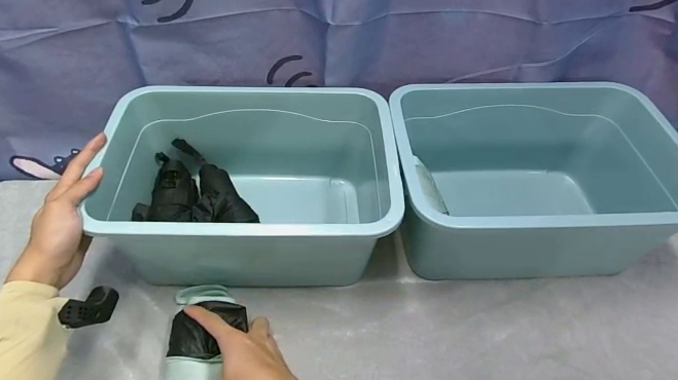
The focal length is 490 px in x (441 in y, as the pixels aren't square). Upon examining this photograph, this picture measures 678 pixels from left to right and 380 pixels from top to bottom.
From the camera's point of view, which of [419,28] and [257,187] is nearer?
[419,28]

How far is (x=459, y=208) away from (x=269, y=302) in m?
0.318

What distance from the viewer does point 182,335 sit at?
54.1cm

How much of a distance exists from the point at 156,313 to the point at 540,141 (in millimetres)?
579

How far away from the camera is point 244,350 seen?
0.471 m

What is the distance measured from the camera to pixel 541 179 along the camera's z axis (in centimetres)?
75.0

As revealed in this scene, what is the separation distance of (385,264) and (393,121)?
20.6cm

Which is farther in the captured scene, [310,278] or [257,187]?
[257,187]

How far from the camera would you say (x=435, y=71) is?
0.634 meters

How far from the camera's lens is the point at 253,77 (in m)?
0.639

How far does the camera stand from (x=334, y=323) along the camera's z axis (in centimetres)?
59.4

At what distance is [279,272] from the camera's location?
1.968 ft

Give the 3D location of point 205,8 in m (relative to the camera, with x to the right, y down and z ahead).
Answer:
(-0.156, -0.235, 0.545)

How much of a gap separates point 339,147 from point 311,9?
0.210 metres

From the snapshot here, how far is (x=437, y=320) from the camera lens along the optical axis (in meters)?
0.599

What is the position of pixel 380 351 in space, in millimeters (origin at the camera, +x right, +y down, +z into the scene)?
(45, 193, 573)

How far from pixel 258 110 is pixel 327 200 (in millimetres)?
176

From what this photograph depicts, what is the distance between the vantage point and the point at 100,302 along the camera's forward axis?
470 millimetres

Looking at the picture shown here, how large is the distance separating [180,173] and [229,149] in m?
0.073

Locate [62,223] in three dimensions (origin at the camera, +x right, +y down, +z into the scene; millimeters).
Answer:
(-246, 33, 439)
